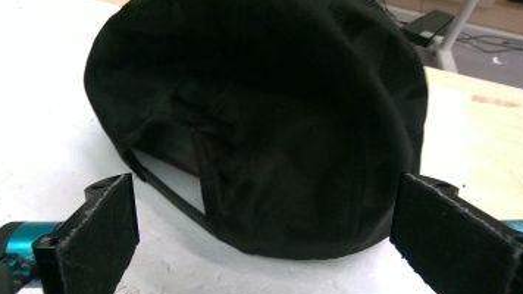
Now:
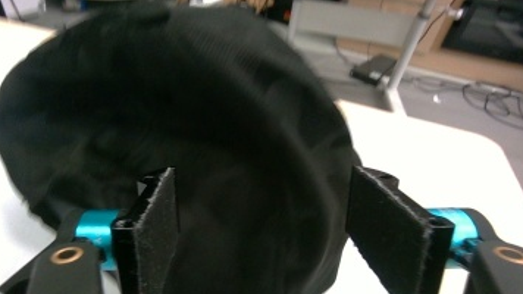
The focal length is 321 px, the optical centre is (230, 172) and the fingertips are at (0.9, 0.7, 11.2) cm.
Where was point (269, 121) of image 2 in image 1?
[354, 71]
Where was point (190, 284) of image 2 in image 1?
[268, 220]
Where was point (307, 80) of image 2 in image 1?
[392, 30]
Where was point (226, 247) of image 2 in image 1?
[304, 189]
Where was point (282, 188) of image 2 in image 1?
[360, 136]
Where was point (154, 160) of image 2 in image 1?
[232, 111]
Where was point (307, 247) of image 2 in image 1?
[383, 190]
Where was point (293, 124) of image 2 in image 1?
[377, 73]
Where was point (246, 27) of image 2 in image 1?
out of view
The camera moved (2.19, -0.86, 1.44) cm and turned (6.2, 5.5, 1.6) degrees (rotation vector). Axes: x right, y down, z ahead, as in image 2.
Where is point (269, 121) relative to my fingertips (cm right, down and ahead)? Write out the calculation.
In image 1: (354, 71)
Lens distortion: small
With the camera's turn undone = (354, 71) rotated by (-6.2, -5.5, -1.6) degrees = (315, 108)
Disparity in x = 315 - 269 = 46 px
Pixels from centre = 315 - 230 = 85 px
Depth = (focal length * move right - pixels from centre * move ahead) / disparity = (321 * 2.19 - 85 * 1.44) / 46 = (702.99 - 122.4) / 46 = 580.59 / 46 = 12.6 cm
Right of the camera = (x - centre x) * depth / focal length = (269 - 230) * 12.6 / 321 = 1.5 cm
Down from the camera = (y - centre y) * depth / focal length = (121 - 172) * 12.6 / 321 = -2.0 cm
Offset = (right, down, depth) - fingertips = (1.5, -2.0, 12.6) - (0.9, 0.7, 11.2) = (0.6, -2.7, 1.4) cm
Between the fingers? no
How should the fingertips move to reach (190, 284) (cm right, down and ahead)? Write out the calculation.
In image 1: (268, 220)
Lens distortion: small
With the camera's turn undone = (268, 220) rotated by (-6.2, -5.5, -1.6) degrees = (239, 255)
Disparity in x = 239 - 190 = 49 px
Pixels from centre = 239 - 230 = 9 px
Depth = (focal length * move right - pixels from centre * move ahead) / disparity = (321 * 2.19 - 9 * 1.44) / 49 = (702.99 - 12.96) / 49 = 690.03 / 49 = 14.1 cm
Right of the camera = (x - centre x) * depth / focal length = (190 - 230) * 14.1 / 321 = -1.8 cm
Down from the camera = (y - centre y) * depth / focal length = (284 - 172) * 14.1 / 321 = 4.9 cm
Offset = (right, down, depth) - fingertips = (-1.8, 4.9, 14.1) - (0.9, 0.7, 11.2) = (-2.7, 4.2, 2.9) cm
Between the fingers? no
